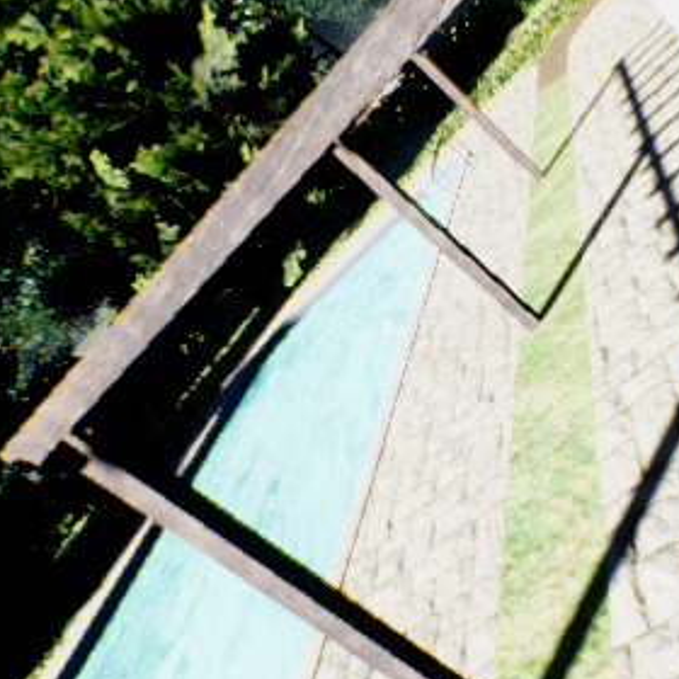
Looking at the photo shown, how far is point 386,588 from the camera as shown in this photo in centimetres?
722

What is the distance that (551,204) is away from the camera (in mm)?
10908

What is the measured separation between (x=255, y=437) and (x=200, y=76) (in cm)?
1233

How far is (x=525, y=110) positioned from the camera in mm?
17484

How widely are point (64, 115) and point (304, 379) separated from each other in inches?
507

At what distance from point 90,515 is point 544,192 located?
25.6 meters

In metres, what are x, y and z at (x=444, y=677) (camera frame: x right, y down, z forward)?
(0.62, 1.86, 4.33)

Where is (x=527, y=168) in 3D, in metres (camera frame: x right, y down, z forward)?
(3.12, -2.81, 12.23)

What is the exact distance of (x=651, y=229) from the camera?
7549 millimetres

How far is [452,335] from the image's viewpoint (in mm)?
10593

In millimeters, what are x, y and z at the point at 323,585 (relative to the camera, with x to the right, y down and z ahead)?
(-41, 1279, 4201)

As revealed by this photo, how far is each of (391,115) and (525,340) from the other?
28.9 meters

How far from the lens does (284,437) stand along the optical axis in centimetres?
2433

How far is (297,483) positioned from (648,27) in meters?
13.7

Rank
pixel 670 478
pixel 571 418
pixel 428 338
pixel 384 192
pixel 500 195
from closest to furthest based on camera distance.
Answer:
pixel 670 478
pixel 571 418
pixel 384 192
pixel 428 338
pixel 500 195

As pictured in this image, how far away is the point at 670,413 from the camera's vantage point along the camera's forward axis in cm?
527

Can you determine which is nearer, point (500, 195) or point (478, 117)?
point (478, 117)

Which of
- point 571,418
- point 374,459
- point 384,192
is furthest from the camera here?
point 374,459

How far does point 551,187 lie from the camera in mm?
11488

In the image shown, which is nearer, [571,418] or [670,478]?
[670,478]

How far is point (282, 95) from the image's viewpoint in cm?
2668

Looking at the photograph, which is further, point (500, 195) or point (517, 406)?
point (500, 195)

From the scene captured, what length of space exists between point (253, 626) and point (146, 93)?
16.9 m
